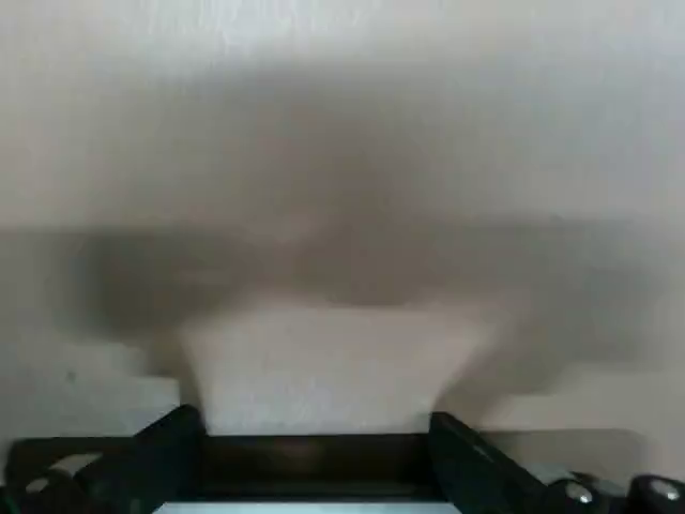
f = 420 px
Q1. How far away does the spot at column 475, row 205 sit from the point where this was shot? Roughly is fine. Reply in plain English.
A1. From the viewpoint of this photo, the spot at column 475, row 205 is 11 cm away.

Q2. Less than 5 cm from the camera: is that where the spot at column 638, row 231 is? Reply YES or NO.
A2. NO

Q3. So how far away from us is the spot at column 178, row 499 in this picture? Roughly is fine. Reply in plain English.
A3. The camera sees the spot at column 178, row 499 at a depth of 12 cm.

Q4. What's the z-distance of the spot at column 524, row 133 from the camera? Roughly is fine. Reply in plain English.
A4. From the lens, the spot at column 524, row 133 is about 10 cm away.

Q5. What's the distance from my viewpoint to the spot at column 282, row 224? Roughly is fine. Reply in plain English.
A5. The camera's distance to the spot at column 282, row 224 comes out to 11 cm.

